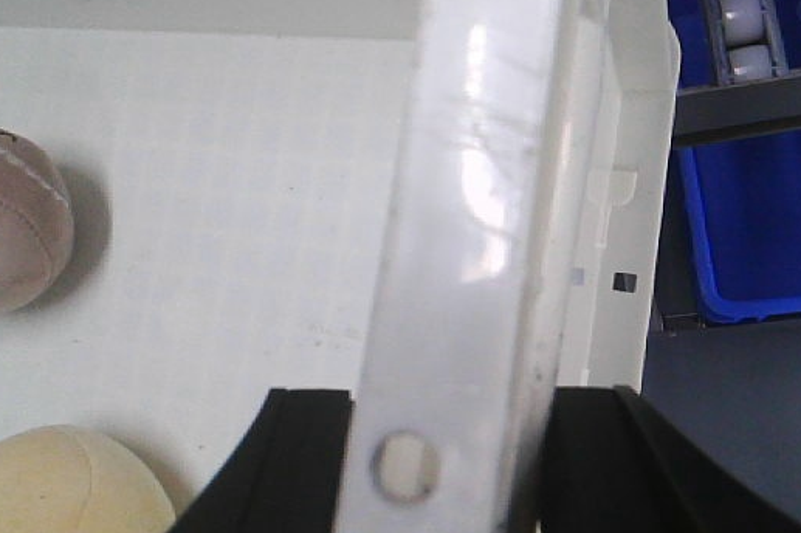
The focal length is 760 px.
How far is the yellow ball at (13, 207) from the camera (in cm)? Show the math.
Actual size ≈ 7.4 cm
Endpoints: (13, 135), (13, 309)
Size in pixels = 309 − 135 = 174 px
Depth = focal length × actual size ÷ size in pixels = 760 × 7.4 ÷ 174 = 32.3 cm
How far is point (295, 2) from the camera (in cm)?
31.8
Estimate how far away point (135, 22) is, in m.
0.36
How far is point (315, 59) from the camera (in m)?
0.34
